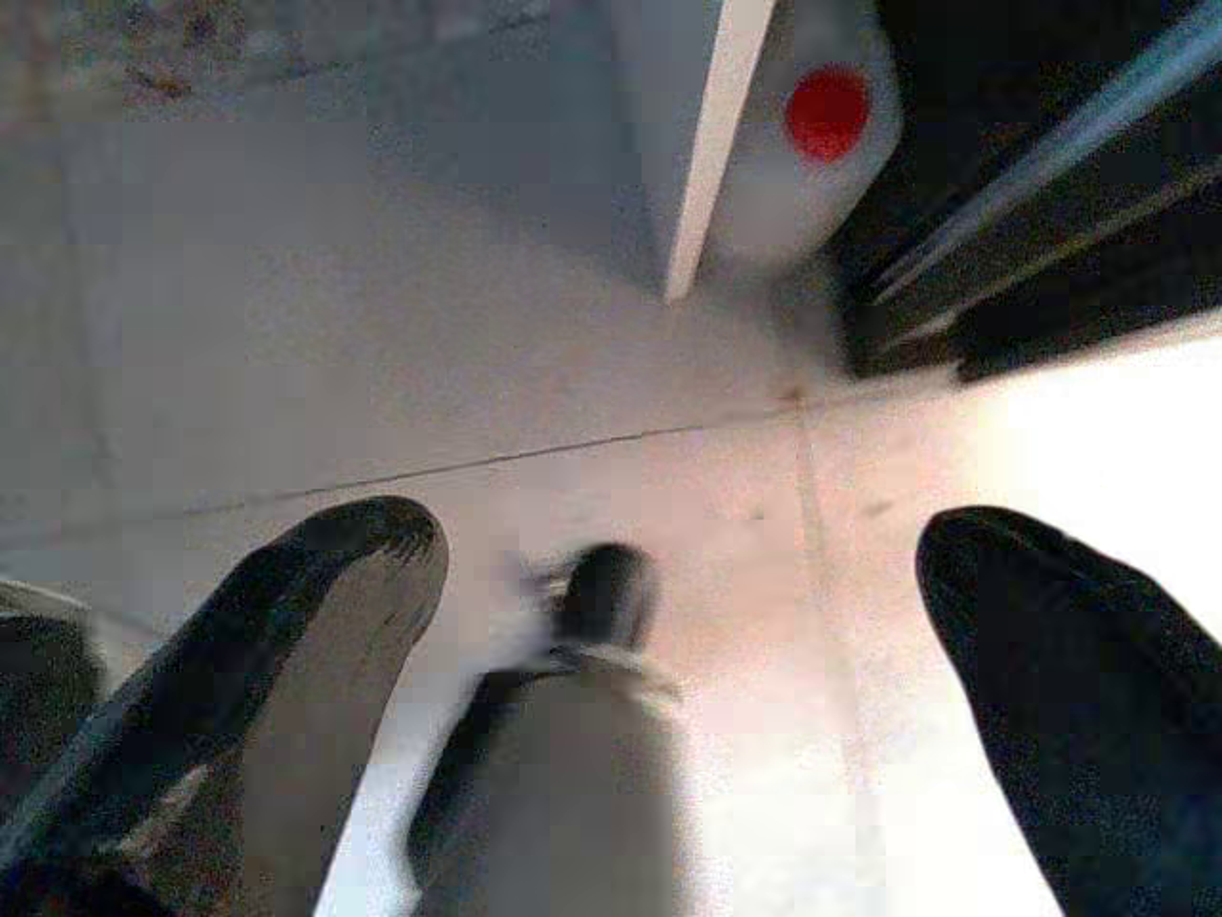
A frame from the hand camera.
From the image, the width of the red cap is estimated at 46 mm.
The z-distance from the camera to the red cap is 440 mm.
